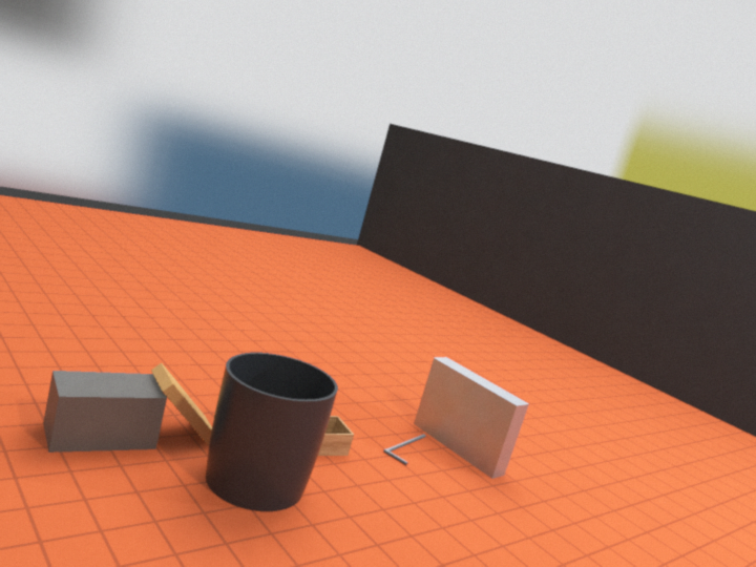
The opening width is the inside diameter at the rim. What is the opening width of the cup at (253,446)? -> ~0.083 m.
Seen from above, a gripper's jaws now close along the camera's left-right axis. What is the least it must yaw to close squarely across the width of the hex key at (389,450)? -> ~33°.
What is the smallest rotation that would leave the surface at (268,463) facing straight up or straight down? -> ~87°.
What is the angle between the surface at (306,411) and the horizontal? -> ~90°.
